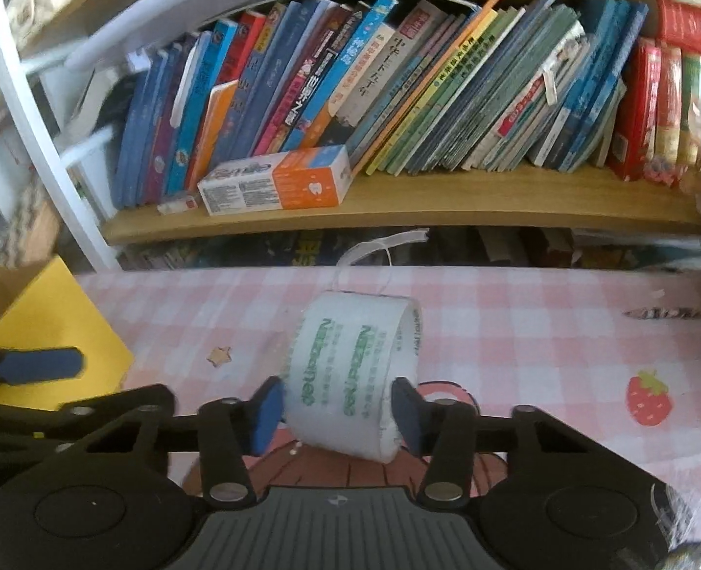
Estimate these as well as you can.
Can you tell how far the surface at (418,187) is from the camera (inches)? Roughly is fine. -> I'd estimate 13 inches.
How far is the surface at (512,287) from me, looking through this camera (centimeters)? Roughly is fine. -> 26 centimeters or so.
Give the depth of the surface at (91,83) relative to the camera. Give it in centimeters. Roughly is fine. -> It's 29 centimeters away.
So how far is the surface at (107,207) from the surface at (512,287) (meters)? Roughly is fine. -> Around 0.53 meters.
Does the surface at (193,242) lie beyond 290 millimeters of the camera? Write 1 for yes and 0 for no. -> 1
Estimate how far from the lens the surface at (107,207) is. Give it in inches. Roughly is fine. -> Its depth is about 18 inches.
